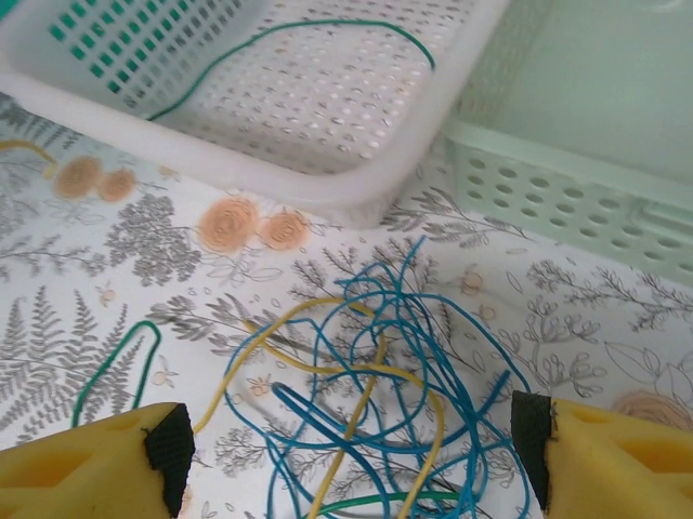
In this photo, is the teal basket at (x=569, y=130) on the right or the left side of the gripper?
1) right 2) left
1)
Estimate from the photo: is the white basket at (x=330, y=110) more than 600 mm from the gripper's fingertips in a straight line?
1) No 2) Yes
1)
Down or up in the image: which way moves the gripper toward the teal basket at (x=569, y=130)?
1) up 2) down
1)
